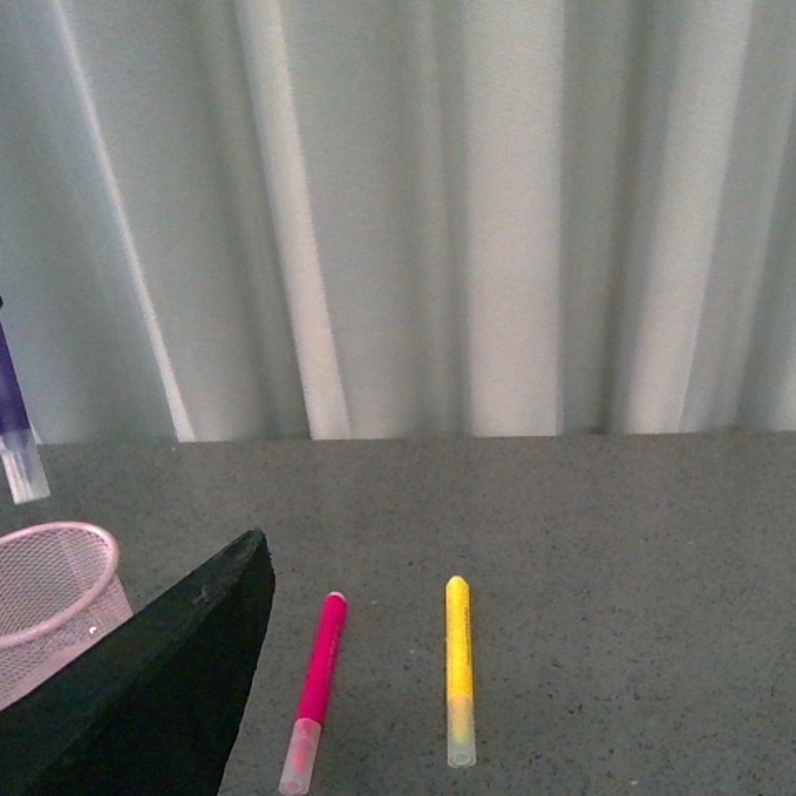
If something struck the pink cup located at 30,606 on its left as seen in the photo, would the pink cup located at 30,606 move toward the edge or the middle of the frame?
The middle.
Which direction, right or left, do you sweep the pink pen located at 315,669 to get it farther from the gripper, as the camera sees it?
Left.
Which direction should the pink cup located at 30,606 be nudged, left or right, to bring it sideways toward the pink pen located at 315,669 in the picture?
Right.
